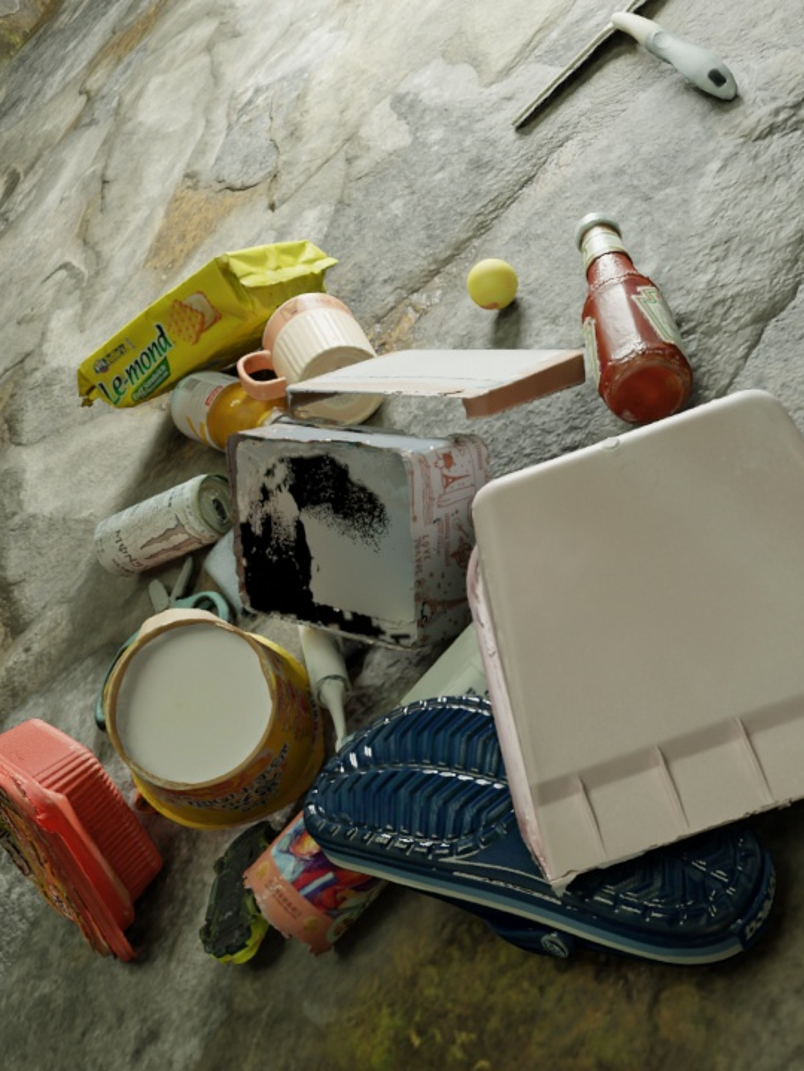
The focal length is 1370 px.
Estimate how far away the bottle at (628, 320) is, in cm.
93.5
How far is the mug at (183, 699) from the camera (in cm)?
102.5
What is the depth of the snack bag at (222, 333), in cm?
131.3
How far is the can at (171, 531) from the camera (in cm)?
121.1
